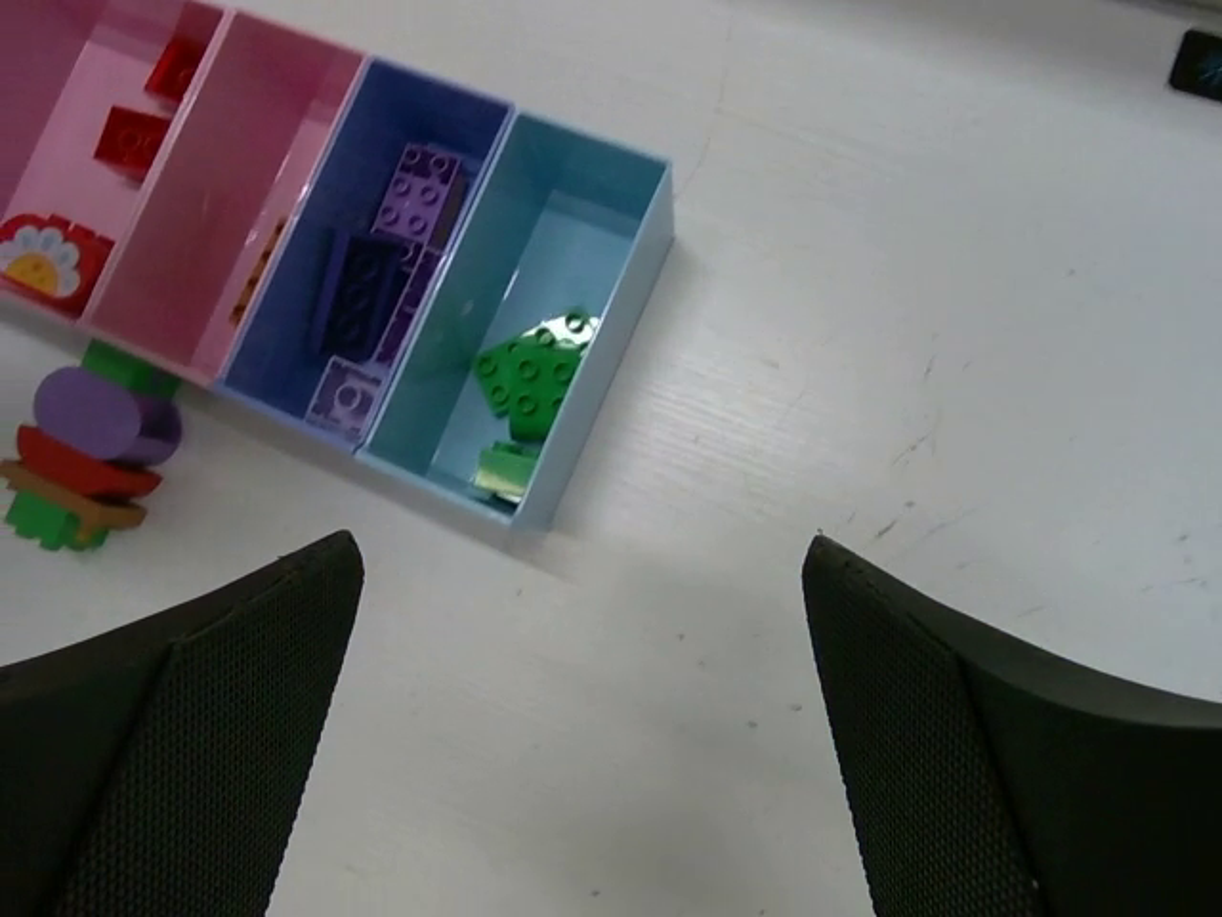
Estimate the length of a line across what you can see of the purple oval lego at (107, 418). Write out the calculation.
Actual size ~ 3.7 cm
Edge pixels: (93, 457), (119, 387)
Apparent size = sqrt((119 - 93)**2 + (457 - 387)**2) = 75 px
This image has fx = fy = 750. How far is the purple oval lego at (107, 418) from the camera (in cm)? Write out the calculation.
Depth = focal length * actual size / apparent size = 750 * 3.7 / 75 = 37.0 cm
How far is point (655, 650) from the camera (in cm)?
36.1
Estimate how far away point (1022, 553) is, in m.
0.35
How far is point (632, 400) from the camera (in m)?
0.38
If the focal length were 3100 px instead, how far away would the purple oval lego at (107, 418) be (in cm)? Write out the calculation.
Depth = focal length * actual size / apparent size = 3100 * 3.7 / 75 = 152.9 cm
